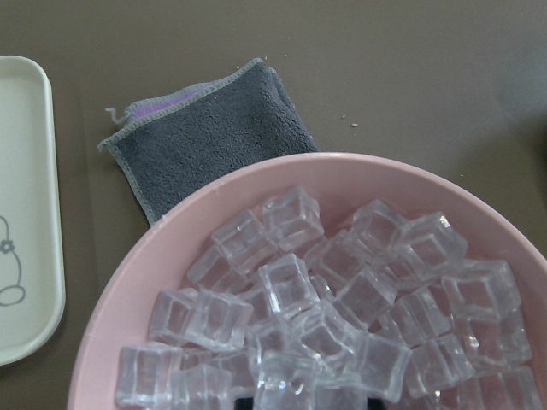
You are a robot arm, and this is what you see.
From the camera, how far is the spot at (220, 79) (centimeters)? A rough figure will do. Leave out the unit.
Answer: 30
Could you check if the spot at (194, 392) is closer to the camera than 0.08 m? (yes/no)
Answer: No
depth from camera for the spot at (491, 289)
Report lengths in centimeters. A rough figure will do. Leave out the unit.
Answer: 18
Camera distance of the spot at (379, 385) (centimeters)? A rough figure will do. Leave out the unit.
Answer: 17
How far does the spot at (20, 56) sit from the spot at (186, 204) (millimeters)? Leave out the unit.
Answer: 250
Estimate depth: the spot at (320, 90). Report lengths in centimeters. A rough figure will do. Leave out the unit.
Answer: 30
